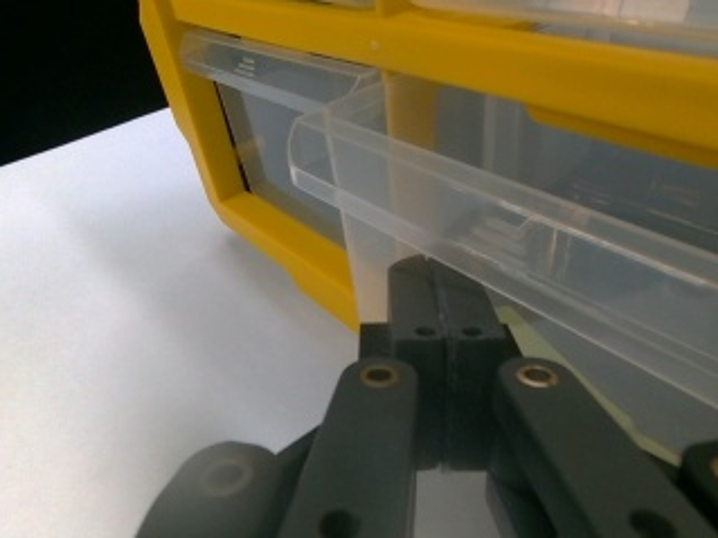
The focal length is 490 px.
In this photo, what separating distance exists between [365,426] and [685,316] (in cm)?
4.3

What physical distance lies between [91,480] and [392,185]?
0.15m

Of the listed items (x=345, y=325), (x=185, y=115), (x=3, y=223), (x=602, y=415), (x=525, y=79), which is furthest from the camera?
(x=3, y=223)

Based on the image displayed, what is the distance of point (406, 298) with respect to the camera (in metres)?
0.09

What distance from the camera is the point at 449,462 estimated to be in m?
0.08

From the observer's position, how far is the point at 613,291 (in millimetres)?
65

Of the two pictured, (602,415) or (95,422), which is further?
(95,422)

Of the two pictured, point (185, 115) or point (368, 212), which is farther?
point (185, 115)

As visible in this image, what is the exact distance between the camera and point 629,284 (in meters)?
0.06

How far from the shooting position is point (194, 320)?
216mm

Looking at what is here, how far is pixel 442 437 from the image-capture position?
82 millimetres

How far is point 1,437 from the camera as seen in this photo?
18.1cm

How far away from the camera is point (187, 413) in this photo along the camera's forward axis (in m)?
0.18

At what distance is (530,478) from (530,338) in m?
0.04

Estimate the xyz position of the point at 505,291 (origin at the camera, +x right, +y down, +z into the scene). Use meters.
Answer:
(0.026, 0.004, 0.084)

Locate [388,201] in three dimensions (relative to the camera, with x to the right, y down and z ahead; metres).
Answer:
(0.006, -0.013, 0.094)

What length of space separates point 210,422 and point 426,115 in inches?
5.06

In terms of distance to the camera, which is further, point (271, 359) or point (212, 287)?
point (212, 287)

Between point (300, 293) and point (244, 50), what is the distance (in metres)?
0.10

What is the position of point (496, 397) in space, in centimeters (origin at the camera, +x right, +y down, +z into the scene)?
(2.0, 1.9, 7.0)

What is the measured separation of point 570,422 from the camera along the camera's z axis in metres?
0.06

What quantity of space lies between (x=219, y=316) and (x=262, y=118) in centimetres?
8.7

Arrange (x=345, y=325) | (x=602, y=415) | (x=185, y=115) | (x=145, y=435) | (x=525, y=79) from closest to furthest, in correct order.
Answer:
(x=602, y=415), (x=525, y=79), (x=145, y=435), (x=345, y=325), (x=185, y=115)
